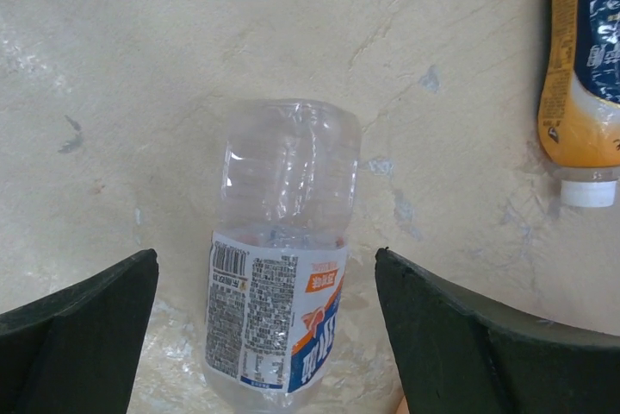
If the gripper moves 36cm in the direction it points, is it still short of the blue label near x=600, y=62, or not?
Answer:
No.
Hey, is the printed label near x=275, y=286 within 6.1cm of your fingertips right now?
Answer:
Yes.
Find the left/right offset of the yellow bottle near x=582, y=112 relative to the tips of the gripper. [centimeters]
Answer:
20.8cm to the right or so.
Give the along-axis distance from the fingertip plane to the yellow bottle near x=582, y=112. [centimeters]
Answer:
13.0cm forward.
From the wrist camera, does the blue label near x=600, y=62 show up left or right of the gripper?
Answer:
I'm going with right.
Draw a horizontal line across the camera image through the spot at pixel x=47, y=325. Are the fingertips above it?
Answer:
Yes.
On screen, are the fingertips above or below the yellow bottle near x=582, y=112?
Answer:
The fingertips appear below the yellow bottle near x=582, y=112 in the image.
